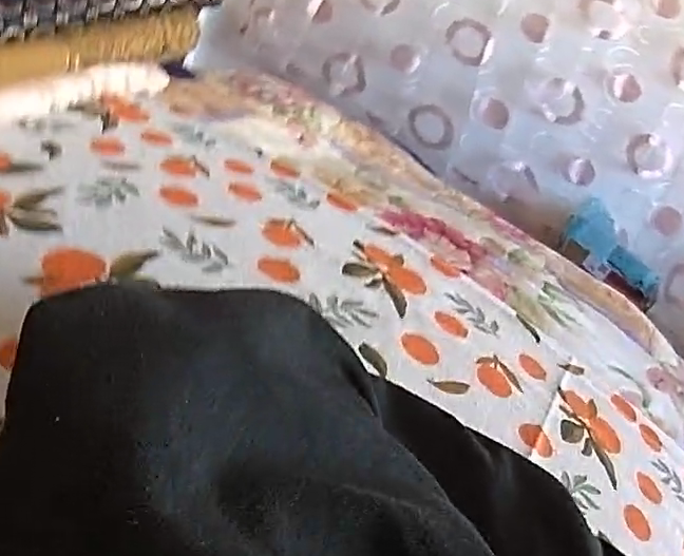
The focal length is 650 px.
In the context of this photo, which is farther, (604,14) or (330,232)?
(604,14)

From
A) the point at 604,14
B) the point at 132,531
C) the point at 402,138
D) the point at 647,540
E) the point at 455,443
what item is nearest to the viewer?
the point at 132,531

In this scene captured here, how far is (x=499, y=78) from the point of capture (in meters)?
1.953

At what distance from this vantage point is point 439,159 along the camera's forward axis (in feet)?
6.928

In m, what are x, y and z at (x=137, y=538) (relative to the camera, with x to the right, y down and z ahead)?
(-0.034, 0.043, 0.098)

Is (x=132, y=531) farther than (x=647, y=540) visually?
No

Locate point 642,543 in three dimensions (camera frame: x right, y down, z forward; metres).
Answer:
(0.151, 0.114, 0.271)

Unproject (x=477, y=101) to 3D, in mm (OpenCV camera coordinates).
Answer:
(444, -576, 2006)

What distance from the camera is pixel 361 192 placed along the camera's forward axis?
119.1cm

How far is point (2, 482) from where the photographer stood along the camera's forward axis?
0.106 m

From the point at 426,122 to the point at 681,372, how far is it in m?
1.151

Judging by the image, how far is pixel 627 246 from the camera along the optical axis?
1944 millimetres

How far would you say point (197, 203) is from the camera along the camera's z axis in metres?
0.333

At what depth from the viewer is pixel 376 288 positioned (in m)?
0.334

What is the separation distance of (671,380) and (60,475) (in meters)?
1.329

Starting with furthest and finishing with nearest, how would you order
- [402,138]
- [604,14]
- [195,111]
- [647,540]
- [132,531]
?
[402,138] → [604,14] → [195,111] → [647,540] → [132,531]

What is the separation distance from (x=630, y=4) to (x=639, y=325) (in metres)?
1.056

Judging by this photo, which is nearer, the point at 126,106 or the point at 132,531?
the point at 132,531

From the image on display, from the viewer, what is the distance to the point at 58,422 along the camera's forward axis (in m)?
0.113

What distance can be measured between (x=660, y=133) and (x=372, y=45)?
938 millimetres

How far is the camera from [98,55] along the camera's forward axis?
34.3cm

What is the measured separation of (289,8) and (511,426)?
6.892 ft

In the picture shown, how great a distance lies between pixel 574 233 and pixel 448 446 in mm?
1833
